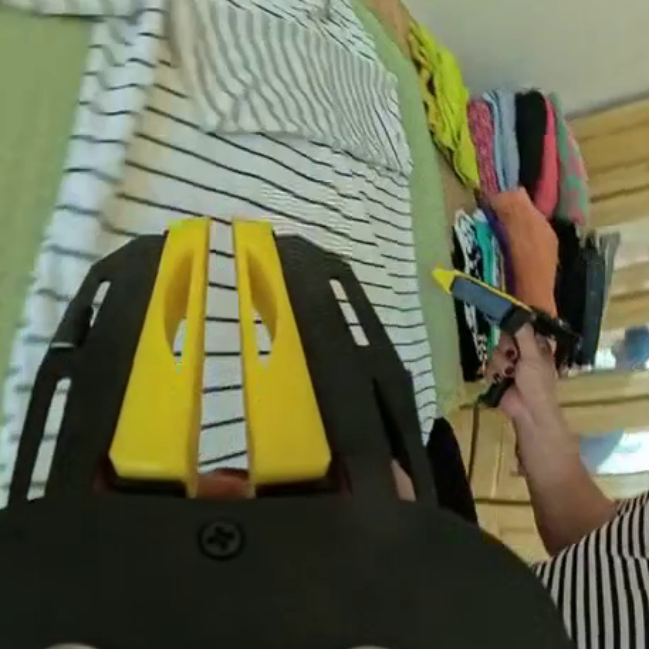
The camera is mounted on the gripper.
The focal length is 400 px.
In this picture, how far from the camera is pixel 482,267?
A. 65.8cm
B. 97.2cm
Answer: B
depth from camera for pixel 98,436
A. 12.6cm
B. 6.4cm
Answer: B
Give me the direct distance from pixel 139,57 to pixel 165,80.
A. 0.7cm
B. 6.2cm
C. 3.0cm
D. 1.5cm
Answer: C
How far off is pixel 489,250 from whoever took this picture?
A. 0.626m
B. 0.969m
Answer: B
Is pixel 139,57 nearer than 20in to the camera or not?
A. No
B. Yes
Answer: B
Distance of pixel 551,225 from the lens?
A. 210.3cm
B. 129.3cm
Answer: B
